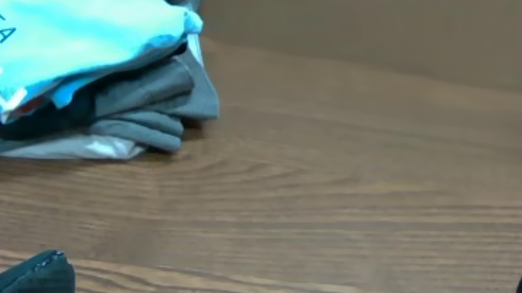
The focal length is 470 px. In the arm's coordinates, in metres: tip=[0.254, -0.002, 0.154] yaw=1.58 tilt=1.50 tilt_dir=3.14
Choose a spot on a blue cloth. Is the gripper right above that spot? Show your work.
Blue cloth: at (42, 18)
Spot straight below the gripper: below the image
Offset right in the image ≈ -0.171 m
Offset up in the image ≈ 0.250 m
Image right, in the arm's axes = (cos(yaw), sin(yaw)) = (cos(1.58), sin(1.58)) = (-0.009, 1.000)
Image up, in the arm's axes = (-sin(yaw), cos(yaw)) = (-1.000, -0.009)
Move = offset right × image right + offset up × image up = -0.171 × (-0.009, 1.000) + 0.250 × (-1.000, -0.009) = (-0.248, -0.173) m
New position = tip + move = (0.254, -0.002) + (-0.248, -0.173) = (0.006, -0.175) m
Distance to move = √((-0.248)² + (-0.173)²) = 0.302 m
Lined up (within 0.02 m)? 0.302 ≥ 0.02, so no
